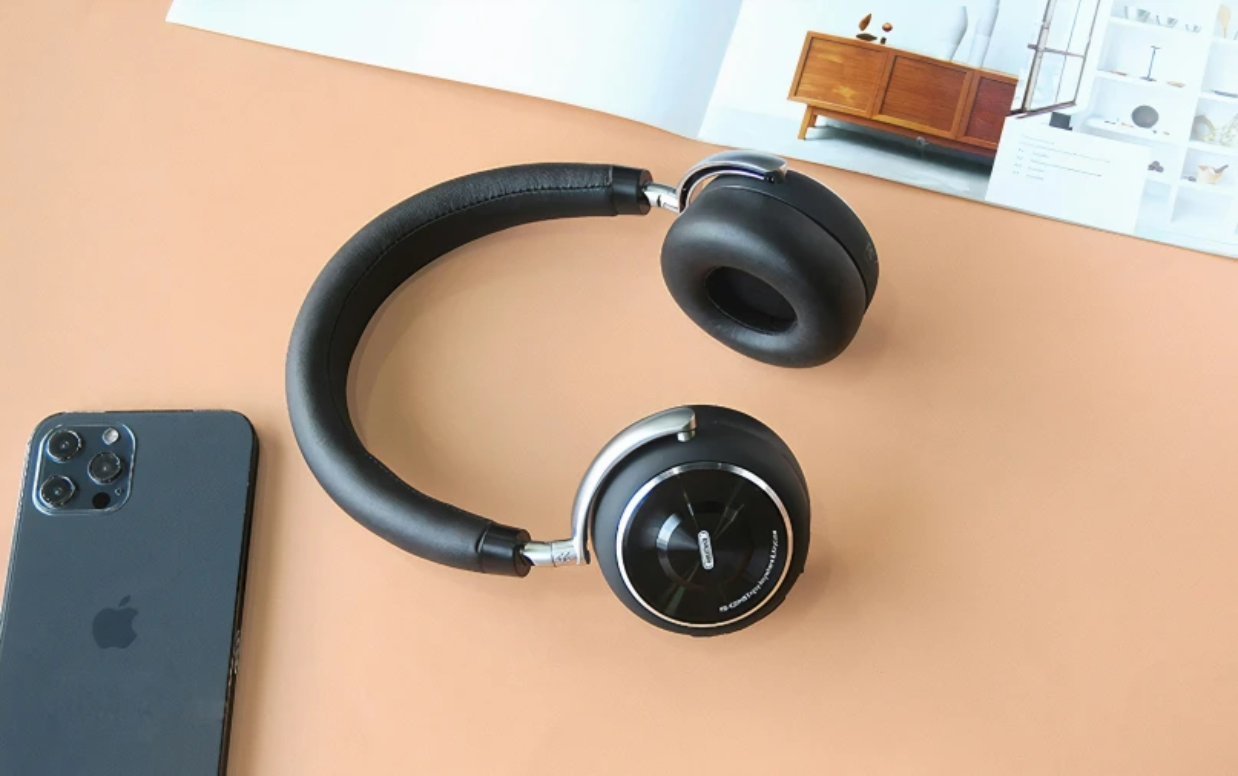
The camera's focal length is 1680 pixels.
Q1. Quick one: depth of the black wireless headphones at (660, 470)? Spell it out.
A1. twenty inches

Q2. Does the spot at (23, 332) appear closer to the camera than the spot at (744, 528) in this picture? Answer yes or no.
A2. no

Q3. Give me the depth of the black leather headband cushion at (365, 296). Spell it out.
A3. twenty-three inches

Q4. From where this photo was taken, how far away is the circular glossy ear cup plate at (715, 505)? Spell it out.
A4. twenty inches

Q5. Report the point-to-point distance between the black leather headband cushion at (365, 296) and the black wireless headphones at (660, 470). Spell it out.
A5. five inches

